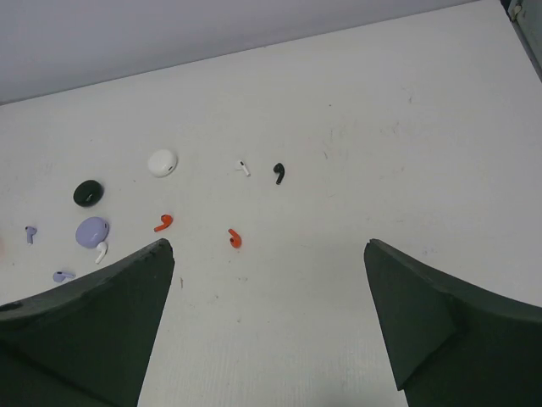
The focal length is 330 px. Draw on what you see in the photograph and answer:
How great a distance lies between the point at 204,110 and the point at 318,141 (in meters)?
0.228

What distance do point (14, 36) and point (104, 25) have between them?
20.2 cm

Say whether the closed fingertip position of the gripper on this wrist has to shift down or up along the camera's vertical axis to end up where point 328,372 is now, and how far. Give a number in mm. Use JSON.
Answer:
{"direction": "down", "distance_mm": 154}

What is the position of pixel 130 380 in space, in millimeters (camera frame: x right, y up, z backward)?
(-45, -56, -104)

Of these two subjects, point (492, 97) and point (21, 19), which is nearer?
point (492, 97)

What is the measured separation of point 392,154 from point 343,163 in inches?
2.58

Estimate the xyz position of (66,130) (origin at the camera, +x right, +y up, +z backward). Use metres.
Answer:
(-0.429, 0.158, -0.680)

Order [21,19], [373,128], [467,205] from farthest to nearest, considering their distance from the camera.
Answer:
[21,19] → [373,128] → [467,205]

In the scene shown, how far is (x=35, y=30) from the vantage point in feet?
2.164

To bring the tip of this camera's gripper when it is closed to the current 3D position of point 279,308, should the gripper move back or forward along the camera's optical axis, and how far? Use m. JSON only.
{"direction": "forward", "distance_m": 0.234}

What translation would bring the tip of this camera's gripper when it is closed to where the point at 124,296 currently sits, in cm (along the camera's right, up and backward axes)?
(-4.3, -1.0, 5.0)

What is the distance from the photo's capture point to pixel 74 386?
76 millimetres

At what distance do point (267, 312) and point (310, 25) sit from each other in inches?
20.69

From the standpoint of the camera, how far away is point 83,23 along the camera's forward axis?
639 mm

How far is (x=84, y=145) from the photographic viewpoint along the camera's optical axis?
639mm

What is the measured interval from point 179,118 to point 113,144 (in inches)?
5.40

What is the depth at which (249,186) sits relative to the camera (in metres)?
0.480

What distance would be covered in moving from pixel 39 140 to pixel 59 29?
0.228 metres

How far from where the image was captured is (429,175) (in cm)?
41.2

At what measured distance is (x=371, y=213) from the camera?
1.343ft

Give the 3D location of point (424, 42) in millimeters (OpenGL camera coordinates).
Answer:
(246, 263, -527)

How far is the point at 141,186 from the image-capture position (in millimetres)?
540

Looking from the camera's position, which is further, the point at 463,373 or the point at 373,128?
the point at 373,128

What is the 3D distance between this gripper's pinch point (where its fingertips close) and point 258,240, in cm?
28.6

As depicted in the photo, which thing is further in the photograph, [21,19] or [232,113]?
[21,19]

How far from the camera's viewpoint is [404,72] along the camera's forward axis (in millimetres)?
507

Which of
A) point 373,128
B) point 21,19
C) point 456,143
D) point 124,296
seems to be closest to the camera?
point 124,296
